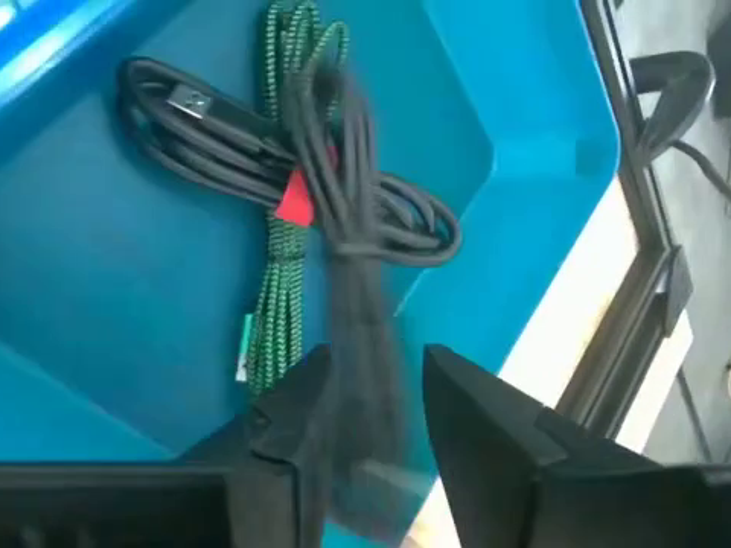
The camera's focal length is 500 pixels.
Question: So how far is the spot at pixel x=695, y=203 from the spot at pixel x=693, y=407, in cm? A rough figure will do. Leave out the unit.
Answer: 135

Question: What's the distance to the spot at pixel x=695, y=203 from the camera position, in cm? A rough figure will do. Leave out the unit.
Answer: 280

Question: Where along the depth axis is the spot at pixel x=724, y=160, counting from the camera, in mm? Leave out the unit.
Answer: 3022

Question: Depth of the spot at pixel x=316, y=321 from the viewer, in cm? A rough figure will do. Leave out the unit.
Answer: 22

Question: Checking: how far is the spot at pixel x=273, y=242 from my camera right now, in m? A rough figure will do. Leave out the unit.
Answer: 0.20

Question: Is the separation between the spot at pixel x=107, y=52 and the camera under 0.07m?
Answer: No.

